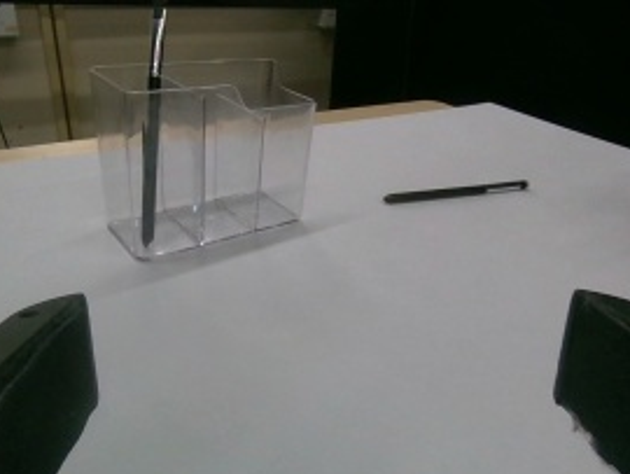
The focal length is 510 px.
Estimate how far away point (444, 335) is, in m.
0.27
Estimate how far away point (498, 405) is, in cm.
23.4
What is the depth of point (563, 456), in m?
0.21
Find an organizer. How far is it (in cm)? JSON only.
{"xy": [229, 157], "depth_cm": 30.3}
